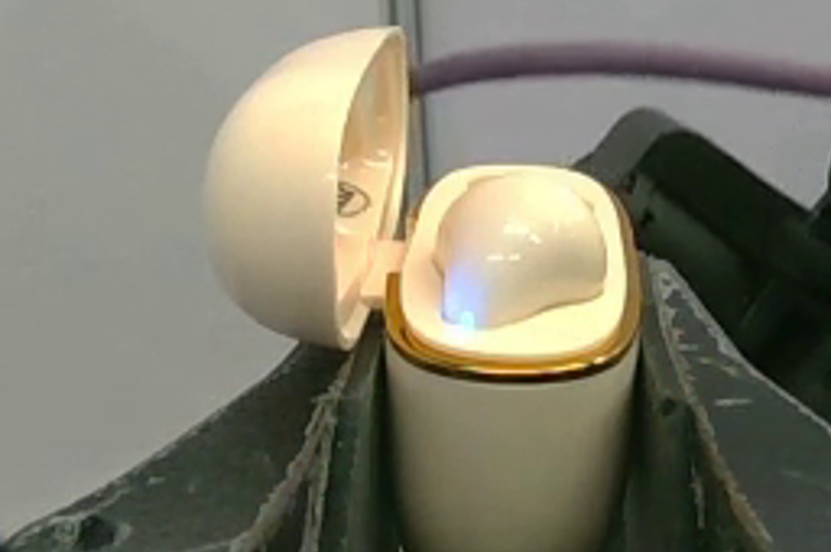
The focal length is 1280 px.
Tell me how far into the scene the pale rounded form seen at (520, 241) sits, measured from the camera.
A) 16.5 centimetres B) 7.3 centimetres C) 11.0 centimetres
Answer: C
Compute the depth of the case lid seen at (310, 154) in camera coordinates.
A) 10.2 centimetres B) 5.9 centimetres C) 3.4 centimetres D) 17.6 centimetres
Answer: A
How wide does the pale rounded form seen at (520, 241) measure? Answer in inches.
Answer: 0.6 inches
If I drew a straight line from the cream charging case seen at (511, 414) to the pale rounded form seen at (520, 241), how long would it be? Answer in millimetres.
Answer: 16 millimetres
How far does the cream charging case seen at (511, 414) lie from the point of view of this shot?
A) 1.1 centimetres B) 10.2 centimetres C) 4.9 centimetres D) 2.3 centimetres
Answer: B
